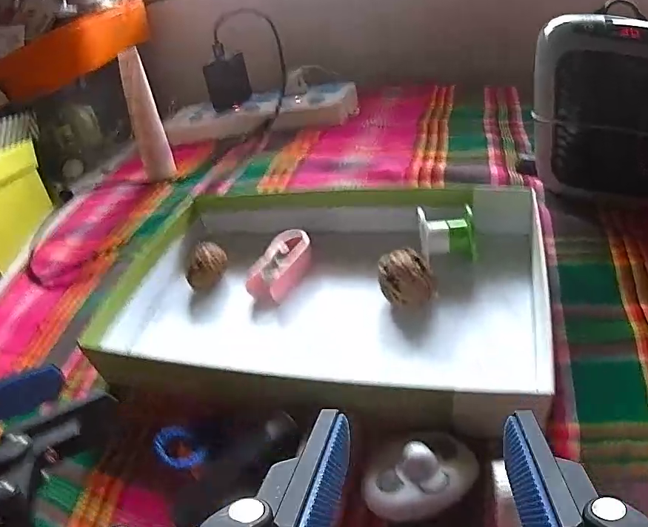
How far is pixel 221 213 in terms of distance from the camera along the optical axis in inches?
13.04

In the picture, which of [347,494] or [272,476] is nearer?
[272,476]

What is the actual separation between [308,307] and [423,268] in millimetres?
70

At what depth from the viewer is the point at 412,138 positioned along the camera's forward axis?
41.7cm

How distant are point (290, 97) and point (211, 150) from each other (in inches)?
4.31

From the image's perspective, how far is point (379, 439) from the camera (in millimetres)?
178

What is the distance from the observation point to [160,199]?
43.5cm

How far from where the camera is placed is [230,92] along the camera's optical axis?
526 mm

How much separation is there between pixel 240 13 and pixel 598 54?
1.730 ft

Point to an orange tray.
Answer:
[69,44]

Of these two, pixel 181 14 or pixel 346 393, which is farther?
pixel 181 14

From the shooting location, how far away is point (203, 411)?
8.63 inches

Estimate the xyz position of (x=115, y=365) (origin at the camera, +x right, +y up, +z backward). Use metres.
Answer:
(-0.115, -0.051, -0.225)

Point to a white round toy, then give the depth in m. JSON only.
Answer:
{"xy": [418, 474], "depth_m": 0.147}

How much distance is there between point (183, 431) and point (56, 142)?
1.905 ft

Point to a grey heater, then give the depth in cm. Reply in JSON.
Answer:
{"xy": [619, 107], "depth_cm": 22.7}

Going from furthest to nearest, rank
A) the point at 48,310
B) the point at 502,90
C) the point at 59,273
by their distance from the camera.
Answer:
the point at 502,90, the point at 59,273, the point at 48,310

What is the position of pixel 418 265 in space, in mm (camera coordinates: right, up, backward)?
(49, -1, -231)

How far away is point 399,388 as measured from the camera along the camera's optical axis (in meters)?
0.162

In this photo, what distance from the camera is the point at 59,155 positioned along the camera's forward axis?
0.587 metres

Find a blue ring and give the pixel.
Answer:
[174, 446]
